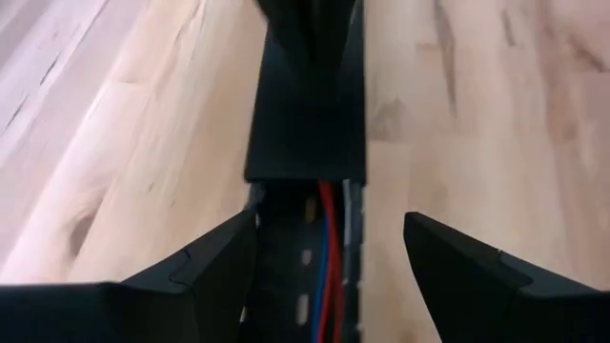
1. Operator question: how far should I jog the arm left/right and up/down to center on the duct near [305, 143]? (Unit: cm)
left: 1.1 cm and up: 2.3 cm
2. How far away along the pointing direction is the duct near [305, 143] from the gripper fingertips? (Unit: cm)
3.2 cm
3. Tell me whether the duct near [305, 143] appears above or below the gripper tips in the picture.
above
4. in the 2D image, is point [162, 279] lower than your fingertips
yes
